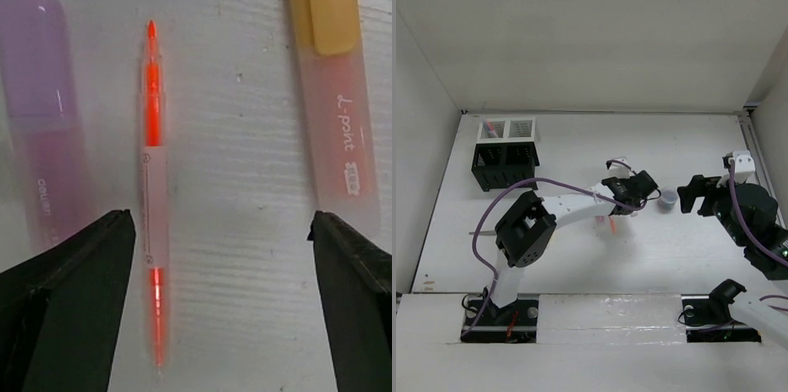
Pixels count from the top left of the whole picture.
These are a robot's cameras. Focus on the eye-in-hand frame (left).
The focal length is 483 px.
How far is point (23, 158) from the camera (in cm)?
17.6
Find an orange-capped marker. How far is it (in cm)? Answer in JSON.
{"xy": [332, 75], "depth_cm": 17.3}
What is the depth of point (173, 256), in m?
0.20
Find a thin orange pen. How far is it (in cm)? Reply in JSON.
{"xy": [154, 186], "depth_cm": 18.5}
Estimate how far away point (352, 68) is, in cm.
17.3
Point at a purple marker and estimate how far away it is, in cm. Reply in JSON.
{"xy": [42, 143], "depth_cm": 17.0}
